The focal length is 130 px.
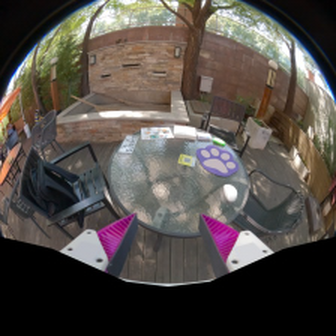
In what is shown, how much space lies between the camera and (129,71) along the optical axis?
254.8cm

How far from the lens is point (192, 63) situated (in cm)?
230.5

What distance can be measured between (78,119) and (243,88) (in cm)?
419.1

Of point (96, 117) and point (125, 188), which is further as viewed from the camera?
point (96, 117)

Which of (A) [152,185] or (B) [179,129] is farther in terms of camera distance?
(B) [179,129]

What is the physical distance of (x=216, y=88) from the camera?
3.005 meters

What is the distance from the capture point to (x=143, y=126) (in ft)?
5.780

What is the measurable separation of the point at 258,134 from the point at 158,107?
2370 mm

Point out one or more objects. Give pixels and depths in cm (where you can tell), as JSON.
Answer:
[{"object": "round glass table", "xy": [150, 195]}, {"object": "tree trunk", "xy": [195, 45]}, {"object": "brick wall", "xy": [150, 68], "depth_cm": 252.3}]

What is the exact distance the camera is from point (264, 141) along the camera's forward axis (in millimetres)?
2143

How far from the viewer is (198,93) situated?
125.71 inches

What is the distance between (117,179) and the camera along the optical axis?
59.8 centimetres

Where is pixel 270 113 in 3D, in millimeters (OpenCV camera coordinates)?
(3337, -1767, 2962)

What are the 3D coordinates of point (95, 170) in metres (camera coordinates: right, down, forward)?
(-0.651, 0.024, 1.044)

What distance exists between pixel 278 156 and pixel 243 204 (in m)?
2.765

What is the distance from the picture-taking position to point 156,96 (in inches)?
121.95

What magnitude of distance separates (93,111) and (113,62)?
144.3cm

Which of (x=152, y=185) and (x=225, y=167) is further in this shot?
(x=225, y=167)
